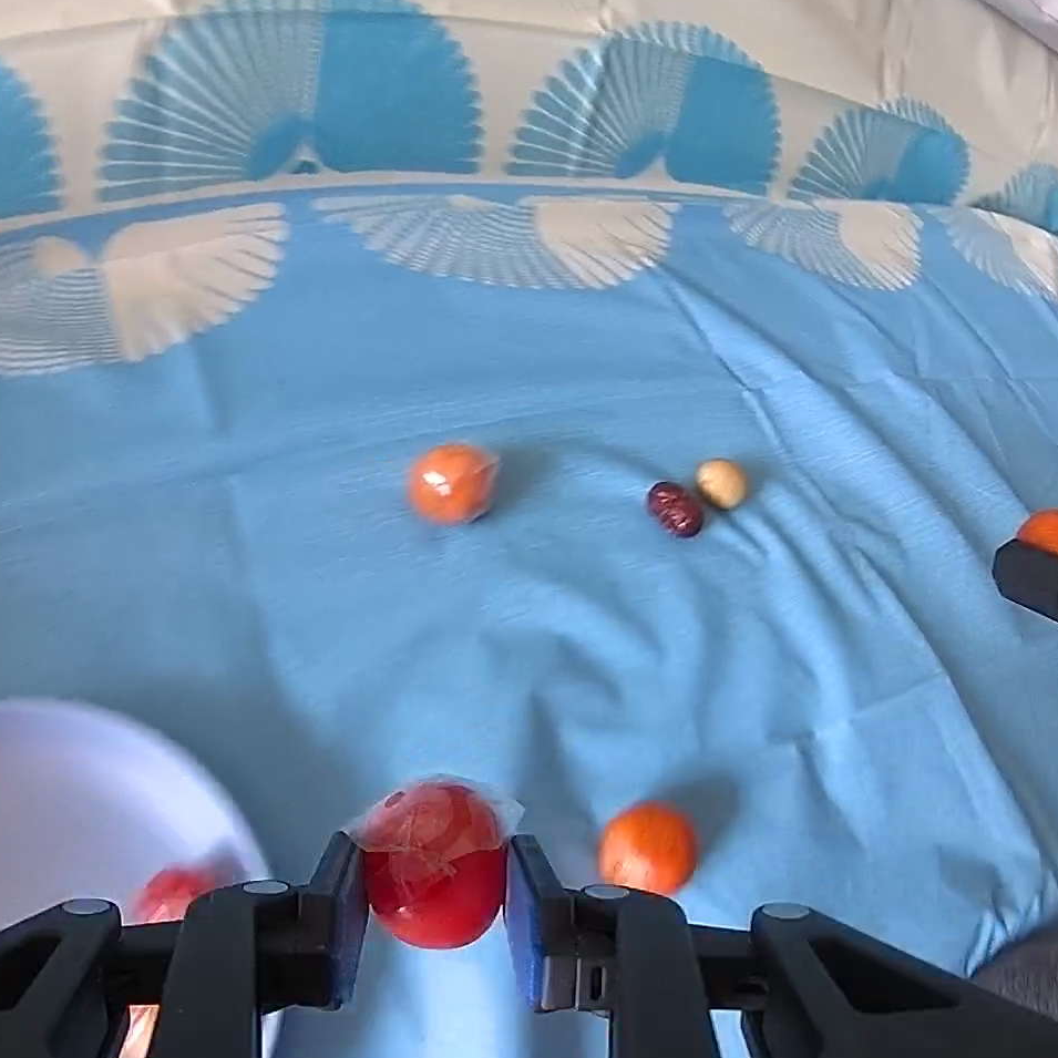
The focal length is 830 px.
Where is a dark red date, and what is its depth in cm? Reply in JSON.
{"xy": [675, 510], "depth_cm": 38.5}
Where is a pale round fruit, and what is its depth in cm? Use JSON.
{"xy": [721, 482], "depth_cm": 39.8}
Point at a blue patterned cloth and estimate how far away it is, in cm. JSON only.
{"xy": [353, 602], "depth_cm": 35.4}
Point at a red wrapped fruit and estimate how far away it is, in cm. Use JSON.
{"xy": [433, 870], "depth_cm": 13.4}
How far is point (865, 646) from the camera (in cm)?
36.8
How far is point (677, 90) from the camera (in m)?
0.52
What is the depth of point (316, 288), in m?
0.46
